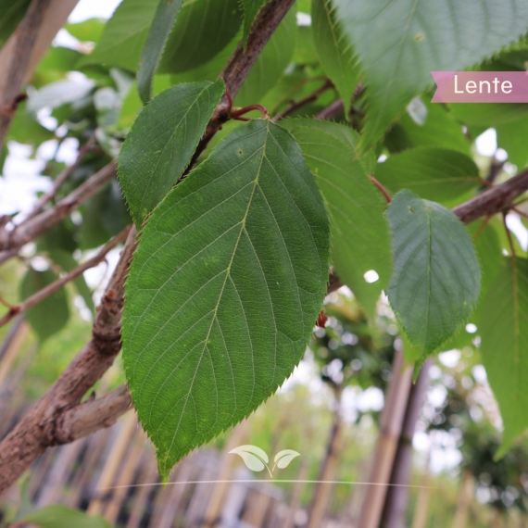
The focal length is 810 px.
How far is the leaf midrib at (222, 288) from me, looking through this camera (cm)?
23.7 centimeters
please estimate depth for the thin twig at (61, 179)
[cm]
46.3 centimeters
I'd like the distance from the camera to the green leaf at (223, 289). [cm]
23.7 centimeters
